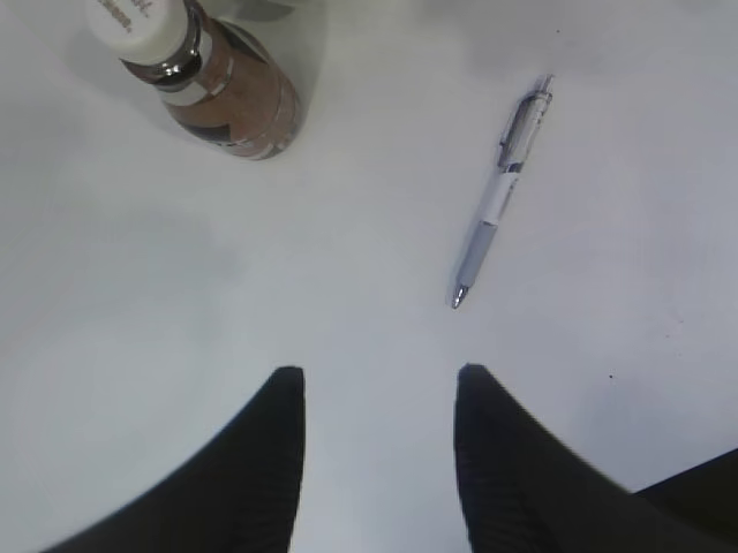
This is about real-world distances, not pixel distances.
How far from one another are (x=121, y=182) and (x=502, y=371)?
0.882ft

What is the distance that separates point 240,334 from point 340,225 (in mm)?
95

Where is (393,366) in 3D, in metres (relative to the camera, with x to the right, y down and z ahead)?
(0.015, 0.069, 0.356)

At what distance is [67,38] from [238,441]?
1.209 ft

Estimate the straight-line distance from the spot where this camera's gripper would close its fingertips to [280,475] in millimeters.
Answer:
31

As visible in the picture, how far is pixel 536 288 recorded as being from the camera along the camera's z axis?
34.6 centimetres

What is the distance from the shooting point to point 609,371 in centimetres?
34.4

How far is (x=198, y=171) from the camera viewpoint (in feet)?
1.187

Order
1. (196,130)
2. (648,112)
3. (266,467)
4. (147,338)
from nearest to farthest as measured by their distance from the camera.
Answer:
(266,467) < (196,130) < (648,112) < (147,338)

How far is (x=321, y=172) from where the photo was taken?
1.166 feet

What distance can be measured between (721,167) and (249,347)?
0.998 feet

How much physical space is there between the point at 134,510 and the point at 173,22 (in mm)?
177

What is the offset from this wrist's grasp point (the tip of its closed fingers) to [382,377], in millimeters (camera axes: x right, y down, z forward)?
(6, 44, 237)

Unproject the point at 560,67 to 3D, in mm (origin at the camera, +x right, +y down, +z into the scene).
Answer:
(114, -114, 341)

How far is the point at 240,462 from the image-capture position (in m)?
0.081

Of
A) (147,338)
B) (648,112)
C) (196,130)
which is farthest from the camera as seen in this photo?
(147,338)

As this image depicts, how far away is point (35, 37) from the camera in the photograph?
0.368 meters

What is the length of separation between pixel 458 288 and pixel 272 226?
0.402ft

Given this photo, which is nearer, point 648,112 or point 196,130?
point 196,130

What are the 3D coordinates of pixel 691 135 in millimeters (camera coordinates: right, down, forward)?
(188, -72, 335)

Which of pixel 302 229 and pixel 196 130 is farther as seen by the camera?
pixel 302 229

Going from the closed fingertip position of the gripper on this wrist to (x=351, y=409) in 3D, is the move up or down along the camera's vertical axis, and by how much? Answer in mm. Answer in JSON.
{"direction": "down", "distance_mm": 65}

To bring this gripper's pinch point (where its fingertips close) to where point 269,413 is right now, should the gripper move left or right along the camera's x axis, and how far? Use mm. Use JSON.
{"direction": "left", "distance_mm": 19}

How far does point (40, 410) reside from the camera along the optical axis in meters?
0.378

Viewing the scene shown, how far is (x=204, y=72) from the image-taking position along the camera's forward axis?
0.765ft

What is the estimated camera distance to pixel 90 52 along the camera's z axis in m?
0.365

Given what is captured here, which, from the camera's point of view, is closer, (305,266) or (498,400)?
(498,400)
